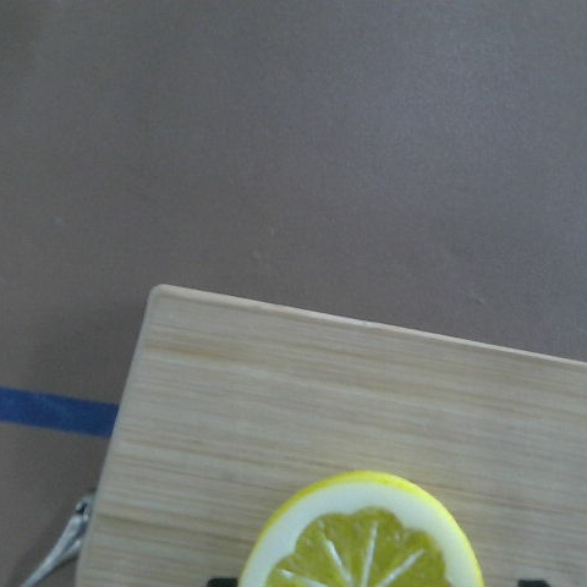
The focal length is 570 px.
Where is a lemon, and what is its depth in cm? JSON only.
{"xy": [363, 543], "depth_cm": 13.3}
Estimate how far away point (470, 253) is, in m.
0.194
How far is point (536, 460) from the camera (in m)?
0.163
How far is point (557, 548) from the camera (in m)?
0.158
